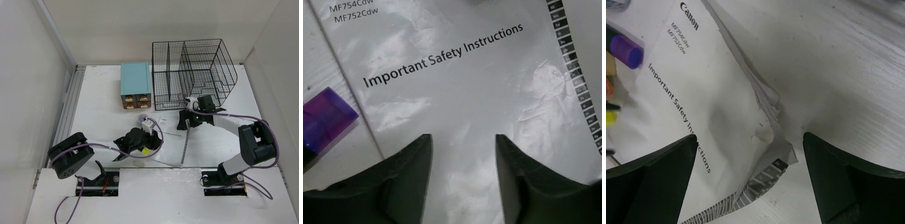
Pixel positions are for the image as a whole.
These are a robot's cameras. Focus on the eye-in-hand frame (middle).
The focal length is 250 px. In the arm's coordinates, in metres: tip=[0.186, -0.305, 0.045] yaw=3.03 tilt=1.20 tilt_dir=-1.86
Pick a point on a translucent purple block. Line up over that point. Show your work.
Translucent purple block: at (320, 118)
Spot straight below the gripper: (441, 147)
Offset right in the image ≈ -0.078 m
Offset up in the image ≈ 0.010 m
Image right, in the arm's axes = (cos(yaw), sin(yaw)) = (cos(3.03), sin(3.03)) = (-0.994, 0.111)
Image up, in the arm's axes = (-sin(yaw), cos(yaw)) = (-0.111, -0.994)
Move = offset right · image right + offset up · image up = -0.078 · (-0.994, 0.111) + 0.010 · (-0.111, -0.994) = (0.076, -0.019) m
Target = tip + move = (0.186, -0.305) + (0.076, -0.019) = (0.262, -0.324) m
Length of the move = √(0.076² + (-0.019)²) = 0.078 m
Lined up already (within 0.02 m)? 0.078 ≥ 0.02, so no
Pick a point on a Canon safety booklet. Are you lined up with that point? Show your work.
Canon safety booklet: at (456, 83)
Spot straight below the gripper: (441, 147)
Offset right in the image ≈ 0.011 m
Offset up in the image ≈ 0.052 m
Image right, in the arm's axes = (cos(yaw), sin(yaw)) = (cos(3.03), sin(3.03)) = (-0.994, 0.111)
Image up, in the arm's axes = (-sin(yaw), cos(yaw)) = (-0.111, -0.994)
Move = offset right · image right + offset up · image up = 0.011 · (-0.994, 0.111) + 0.052 · (-0.111, -0.994) = (-0.017, -0.050) m
Target = tip + move = (0.186, -0.305) + (-0.017, -0.050) = (0.169, -0.355) m
Length of the move = √((-0.017)² + (-0.050)²) = 0.053 m
Lined up (within 0.02 m)? 0.053 ≥ 0.02, so no
